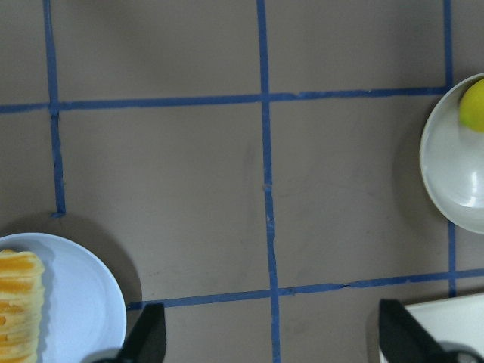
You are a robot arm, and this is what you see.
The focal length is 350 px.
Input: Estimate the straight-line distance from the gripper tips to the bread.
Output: 33.2 cm
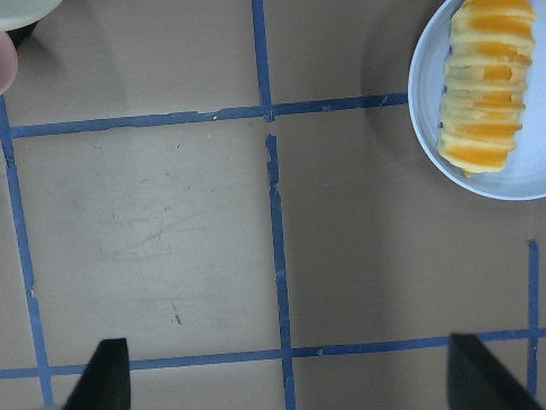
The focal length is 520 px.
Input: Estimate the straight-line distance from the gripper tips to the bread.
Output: 34.6 cm
